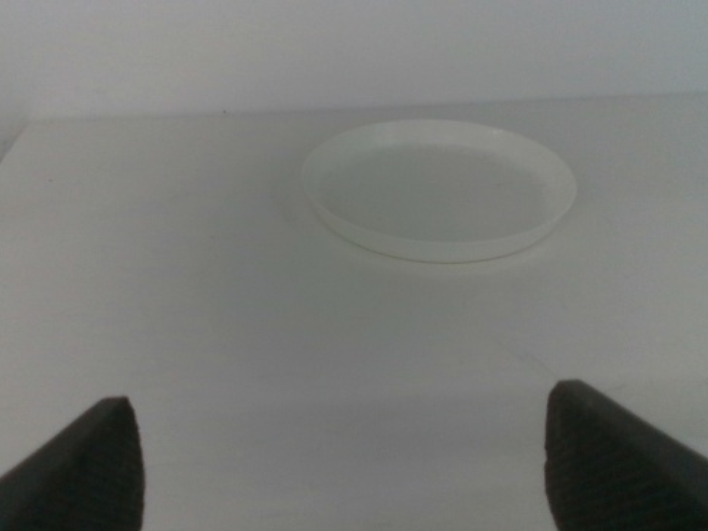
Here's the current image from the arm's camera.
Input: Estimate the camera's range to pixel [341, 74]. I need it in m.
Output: Depth: 0.593 m.
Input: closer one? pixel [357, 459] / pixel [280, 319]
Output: Pixel [357, 459] is nearer.
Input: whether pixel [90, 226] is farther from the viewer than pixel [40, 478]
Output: Yes.
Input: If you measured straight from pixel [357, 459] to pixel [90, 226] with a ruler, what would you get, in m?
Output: Close to 0.262 m.
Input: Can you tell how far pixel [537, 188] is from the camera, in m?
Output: 0.480 m from the camera.
